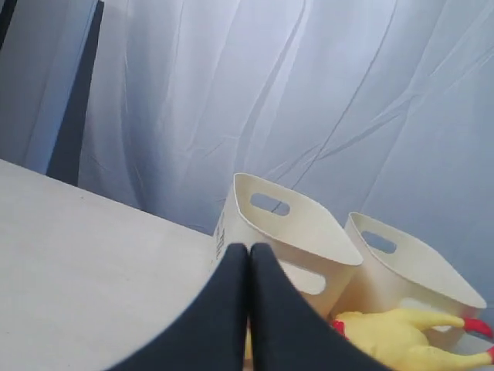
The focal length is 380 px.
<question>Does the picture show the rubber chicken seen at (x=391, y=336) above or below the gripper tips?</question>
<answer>Below</answer>
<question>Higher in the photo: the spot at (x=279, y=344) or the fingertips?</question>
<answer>The fingertips</answer>
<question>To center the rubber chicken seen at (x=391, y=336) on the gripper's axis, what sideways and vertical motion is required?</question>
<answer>16.9 centimeters to the right; 27.1 centimeters down</answer>
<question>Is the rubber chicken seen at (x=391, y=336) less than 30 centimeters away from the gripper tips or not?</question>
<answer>No</answer>
